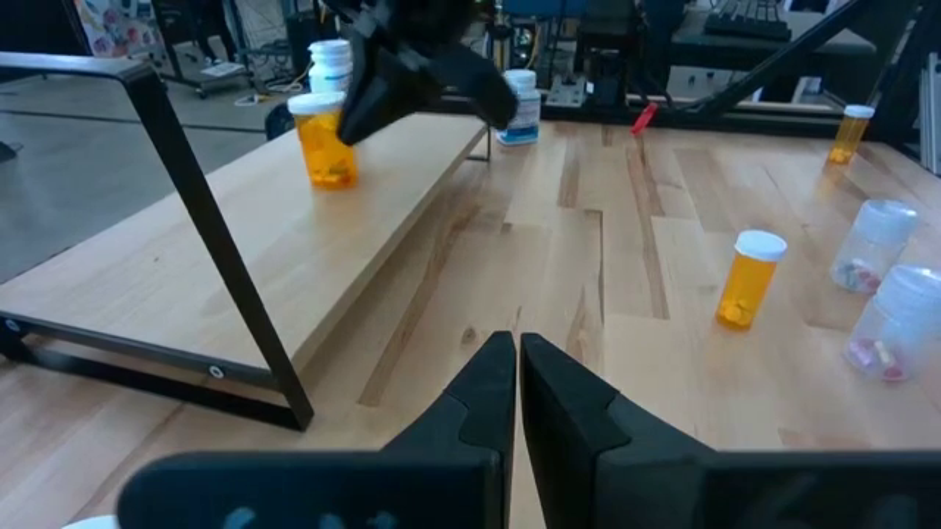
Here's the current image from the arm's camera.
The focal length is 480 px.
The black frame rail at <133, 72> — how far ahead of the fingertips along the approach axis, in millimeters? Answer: 54 millimeters
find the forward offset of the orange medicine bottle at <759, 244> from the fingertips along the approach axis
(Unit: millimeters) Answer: 216 millimeters
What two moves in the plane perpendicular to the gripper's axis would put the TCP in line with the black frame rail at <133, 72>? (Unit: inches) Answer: Left 4.4 inches / up 2.4 inches
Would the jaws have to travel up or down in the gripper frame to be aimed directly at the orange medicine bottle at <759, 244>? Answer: Down
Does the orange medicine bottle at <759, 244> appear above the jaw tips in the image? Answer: Yes
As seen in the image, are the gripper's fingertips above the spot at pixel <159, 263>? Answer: No
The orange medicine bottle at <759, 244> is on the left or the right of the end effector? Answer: Right
